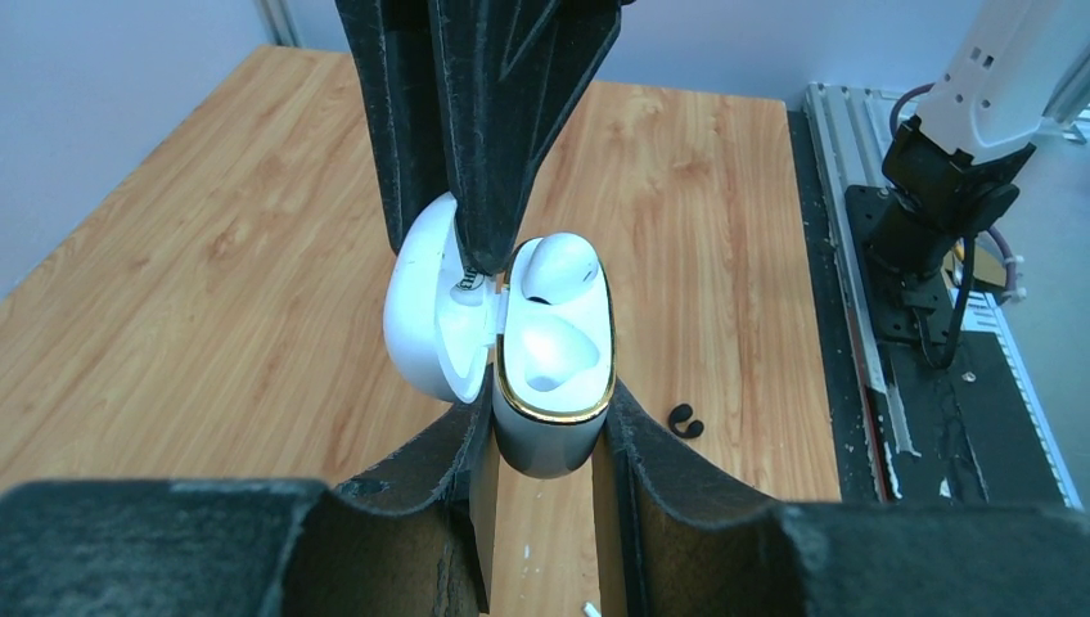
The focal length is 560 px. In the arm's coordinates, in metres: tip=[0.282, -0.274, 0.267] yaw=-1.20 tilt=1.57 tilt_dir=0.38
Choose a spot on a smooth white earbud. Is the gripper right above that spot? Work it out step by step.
Smooth white earbud: at (562, 269)
Going straight down, the gripper lands at: (549, 378)
Offset right in the image ≈ 0.004 m
Offset up in the image ≈ -0.001 m
Image right, in the arm's axes = (cos(yaw), sin(yaw)) = (cos(-1.20), sin(-1.20)) = (0.362, -0.932)
Image up, in the arm's axes = (-sin(yaw), cos(yaw)) = (0.932, 0.362)
Move = offset right * image right + offset up * image up = 0.004 * (0.362, -0.932) + (-0.001) * (0.932, 0.362) = (0.001, -0.004) m
Target = tip + move = (0.282, -0.274) + (0.001, -0.004) = (0.283, -0.278) m
Distance to move = sqrt(0.001^2 + (-0.004)^2) = 0.004 m
Lined up (within 0.02 m)? 0.004 < 0.02, so yes
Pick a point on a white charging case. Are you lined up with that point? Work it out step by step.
White charging case: at (451, 314)
Going straight down, the gripper lands at: (549, 378)
Offset right in the image ≈ -0.016 m
Offset up in the image ≈ -0.019 m, after correcting for the viewing angle (in raw pixels, the point is above the landing spot)
Image right, in the arm's axes = (cos(yaw), sin(yaw)) = (cos(-1.20), sin(-1.20)) = (0.362, -0.932)
Image up, in the arm's axes = (-sin(yaw), cos(yaw)) = (0.932, 0.362)
Move = offset right * image right + offset up * image up = -0.016 * (0.362, -0.932) + (-0.019) * (0.932, 0.362) = (-0.024, 0.008) m
Target = tip + move = (0.282, -0.274) + (-0.024, 0.008) = (0.258, -0.266) m
Distance to move = sqrt((-0.024)^2 + 0.008^2) = 0.025 m
Lined up (within 0.02 m)? 0.025 >= 0.02, so no
